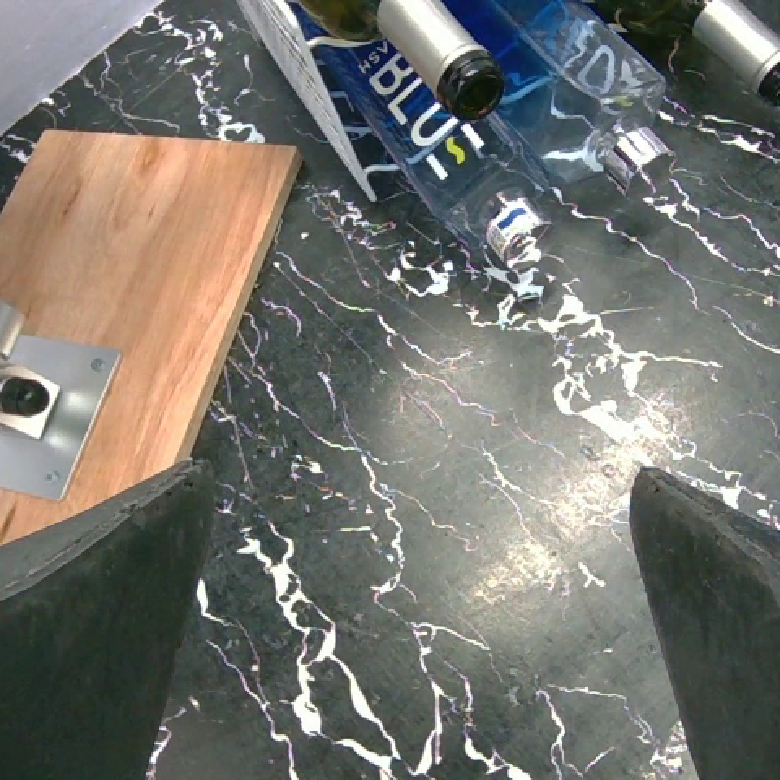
If the photo were rotated 180 degrees, which side of the small labelled bottle located at (450, 60) would the blue bottle located at (584, 88) be on, left or right?
left
From the camera's view, can you rule out the small labelled bottle located at (450, 60) being to the right of the blue bottle located at (584, 88)?
yes
